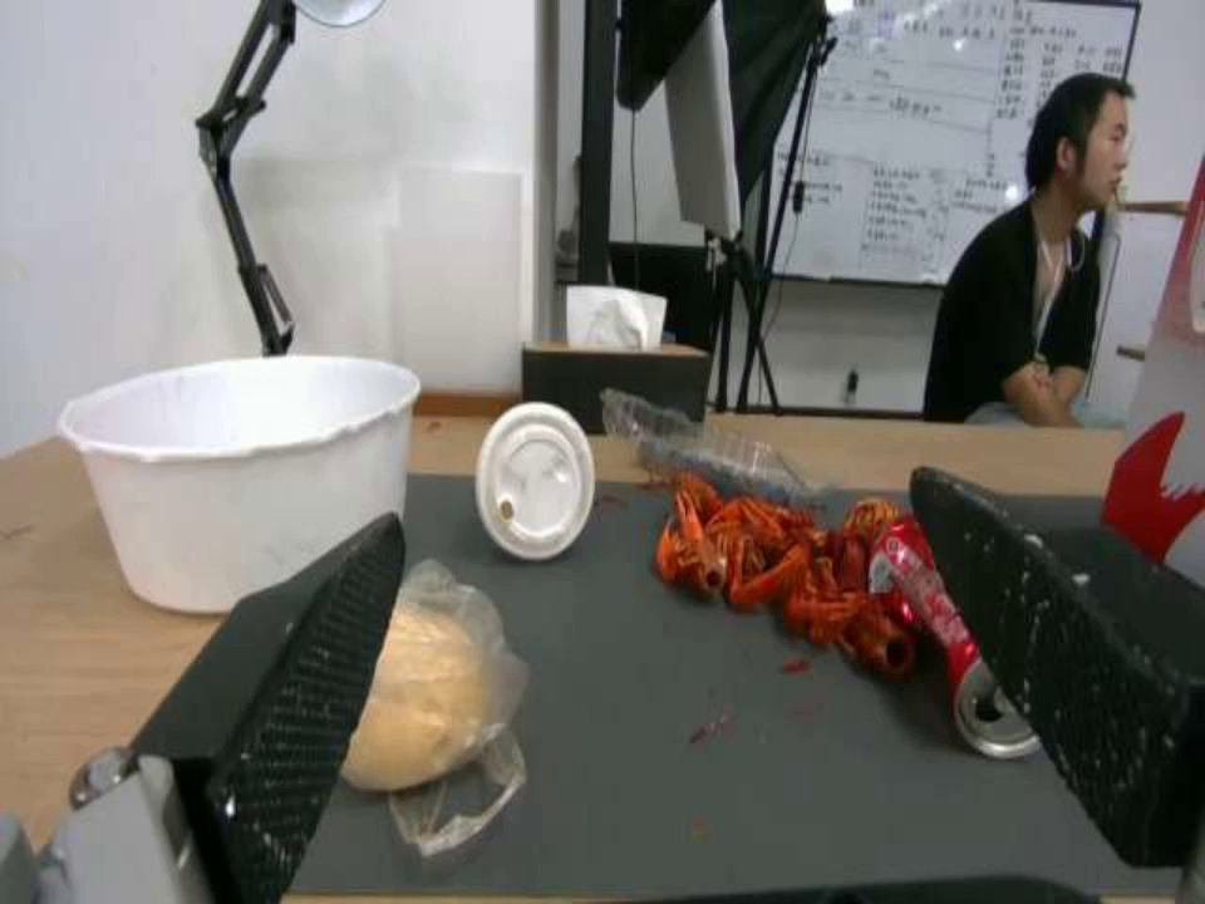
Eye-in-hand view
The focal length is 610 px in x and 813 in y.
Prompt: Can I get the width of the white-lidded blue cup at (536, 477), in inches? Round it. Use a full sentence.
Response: Side to side, the width of the white-lidded blue cup at (536, 477) is about 4 inches.

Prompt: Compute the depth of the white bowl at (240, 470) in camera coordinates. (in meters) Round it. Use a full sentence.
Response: The white bowl at (240, 470) appears at a camera distance of 0.36 meters.

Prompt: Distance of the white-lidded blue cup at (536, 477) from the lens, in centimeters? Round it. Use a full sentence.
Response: The white-lidded blue cup at (536, 477) sits 45 centimeters from the camera.

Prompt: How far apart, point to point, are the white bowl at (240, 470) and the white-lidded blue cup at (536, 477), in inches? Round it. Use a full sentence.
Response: A straight line from the white bowl at (240, 470) to the white-lidded blue cup at (536, 477) would be 8 inches long.

